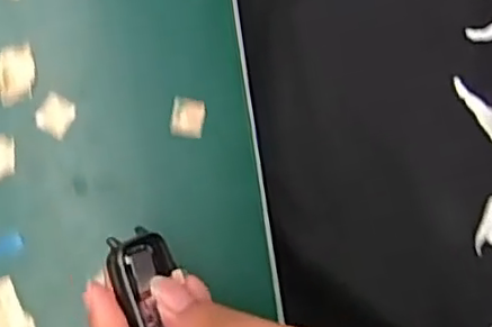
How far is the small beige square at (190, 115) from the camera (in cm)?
36.4
